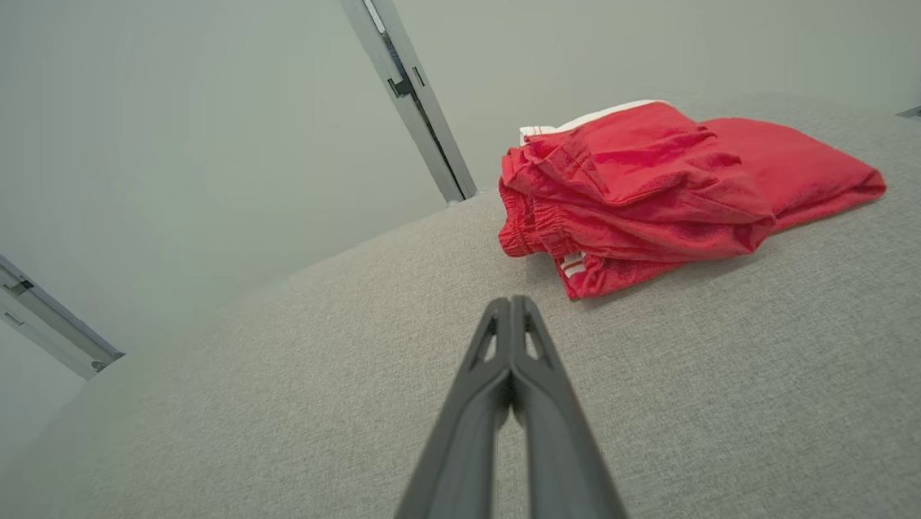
Tell me the actual length of the garment at column 647, row 191. I need it in centimeters. No need to be exact.
Answer: 23 centimetres
